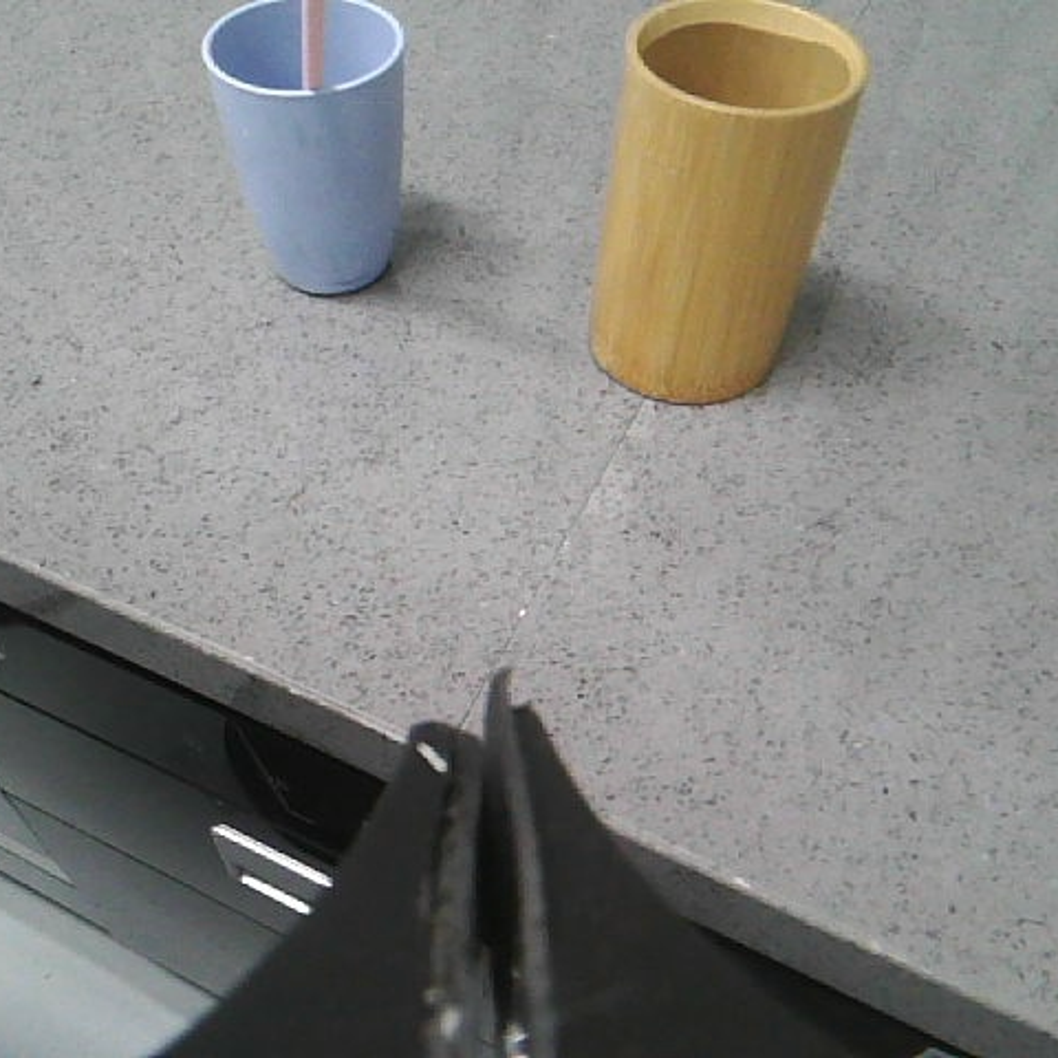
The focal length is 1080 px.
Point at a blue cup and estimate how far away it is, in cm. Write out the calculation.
Location: (316, 155)
Opposite edges: (230, 146), (400, 146)
Span in pixels = 400 - 230 = 170 px
Actual span ≈ 6.8 cm
Depth = focal length * actual span / span in pixels = 1080 * 6.8 / 170 = 43.2 cm
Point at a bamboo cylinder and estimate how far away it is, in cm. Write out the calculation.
Location: (741, 89)
Opposite edges: (609, 186), (821, 214)
Span in pixels = sqrt((821 - 609)^2 + (214 - 186)^2) = 214 px
Actual span ≈ 7.6 cm
Depth = focal length * actual span / span in pixels = 1080 * 7.6 / 214 = 38.4 cm
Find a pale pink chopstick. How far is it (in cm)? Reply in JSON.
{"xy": [311, 54], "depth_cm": 41.1}
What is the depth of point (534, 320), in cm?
48.1
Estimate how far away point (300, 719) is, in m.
0.377
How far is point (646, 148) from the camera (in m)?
0.368
